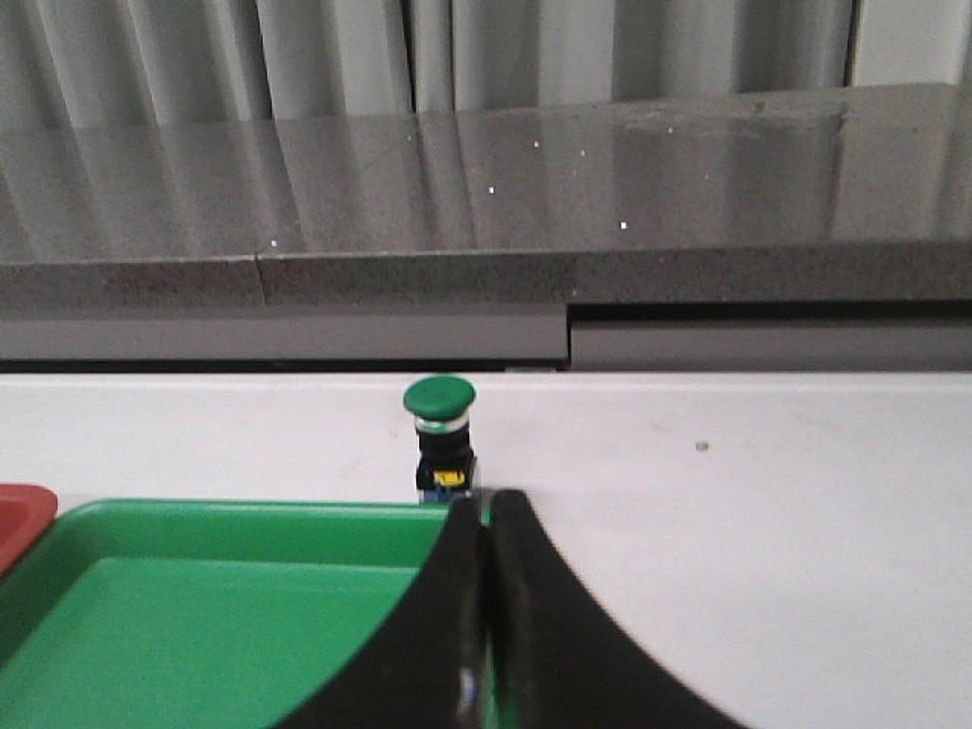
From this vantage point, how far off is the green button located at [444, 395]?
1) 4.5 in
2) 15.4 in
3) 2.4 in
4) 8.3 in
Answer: 2) 15.4 in
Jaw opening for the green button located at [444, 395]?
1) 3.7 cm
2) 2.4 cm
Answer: 1) 3.7 cm
